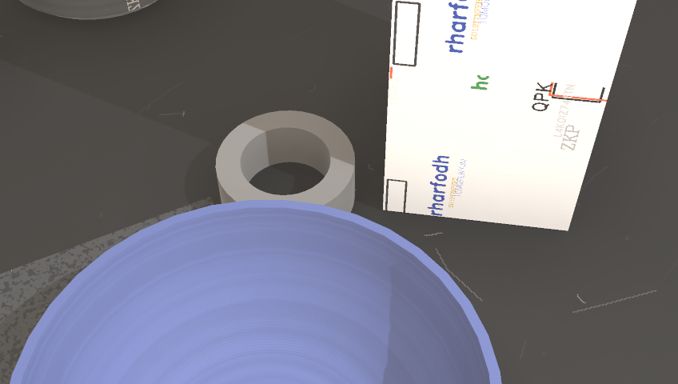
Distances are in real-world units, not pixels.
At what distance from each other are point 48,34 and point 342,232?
19.3cm

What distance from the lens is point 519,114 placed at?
0.292m

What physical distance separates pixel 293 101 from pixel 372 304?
11.7 cm

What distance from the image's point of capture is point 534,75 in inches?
10.99

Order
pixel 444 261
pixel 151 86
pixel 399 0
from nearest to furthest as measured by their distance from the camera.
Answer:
1. pixel 399 0
2. pixel 444 261
3. pixel 151 86

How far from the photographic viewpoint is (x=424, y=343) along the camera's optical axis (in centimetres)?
27.6

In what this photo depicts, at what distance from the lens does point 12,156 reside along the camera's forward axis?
1.175ft

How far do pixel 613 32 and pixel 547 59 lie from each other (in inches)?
0.81

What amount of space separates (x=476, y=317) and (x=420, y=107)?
74 mm

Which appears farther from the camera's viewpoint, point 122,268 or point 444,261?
point 444,261

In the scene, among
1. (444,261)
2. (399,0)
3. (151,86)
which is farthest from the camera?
(151,86)

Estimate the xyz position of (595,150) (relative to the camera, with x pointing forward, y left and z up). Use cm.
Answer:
(35.8, -9.8, 1.6)

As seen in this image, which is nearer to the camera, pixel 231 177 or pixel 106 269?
pixel 106 269

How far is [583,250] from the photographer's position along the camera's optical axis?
32.8 centimetres

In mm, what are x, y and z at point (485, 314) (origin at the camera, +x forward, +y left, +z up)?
(311, -49, -41)

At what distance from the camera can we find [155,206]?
0.342m

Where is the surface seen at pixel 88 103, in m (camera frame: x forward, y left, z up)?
(0.376, 0.101, 0.036)

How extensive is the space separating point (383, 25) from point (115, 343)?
193 mm

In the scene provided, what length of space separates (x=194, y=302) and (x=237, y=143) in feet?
0.224

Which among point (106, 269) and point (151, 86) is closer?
point (106, 269)

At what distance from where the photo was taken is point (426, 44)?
276 millimetres

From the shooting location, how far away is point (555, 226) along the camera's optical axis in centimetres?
33.2

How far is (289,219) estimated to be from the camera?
28.5 centimetres
